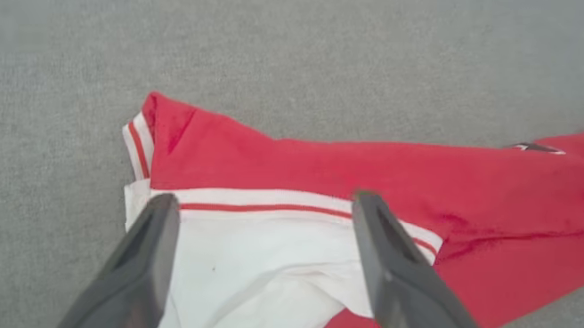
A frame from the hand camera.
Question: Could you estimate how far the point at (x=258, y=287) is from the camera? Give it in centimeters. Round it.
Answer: 22 cm.

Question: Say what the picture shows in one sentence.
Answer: A red and white garment with striped trim lies on a grey surface, with two dark gripper fingers reaching in from the bottom of the view.

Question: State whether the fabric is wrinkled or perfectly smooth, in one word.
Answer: Wrinkled

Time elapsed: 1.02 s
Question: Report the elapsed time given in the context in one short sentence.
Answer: The elapsed time is 1.02 s.

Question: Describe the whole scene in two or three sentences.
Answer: A piece of red and white clothing is spread across a plain grey surface, with white bands carrying a red stripe along some of its edges. The red fabric extends off to the right, while white fabric fills the lower middle. Two dark, blurry gripper fingers are visible at the bottom.

